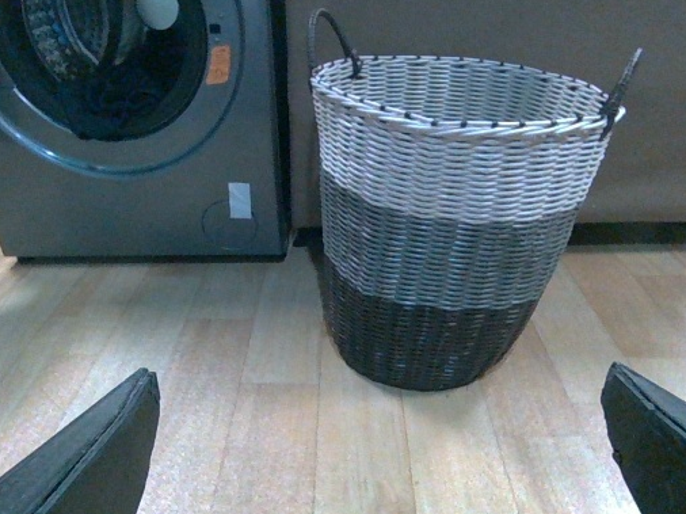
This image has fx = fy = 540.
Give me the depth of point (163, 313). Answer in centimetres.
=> The depth is 99 cm.
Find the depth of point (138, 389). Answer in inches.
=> Approximately 4 in.
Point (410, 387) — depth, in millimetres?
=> Depth: 817 mm.
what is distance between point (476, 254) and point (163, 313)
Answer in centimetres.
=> roughly 60 cm
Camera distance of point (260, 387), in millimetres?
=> Its depth is about 840 mm.
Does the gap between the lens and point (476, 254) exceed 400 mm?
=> Yes.
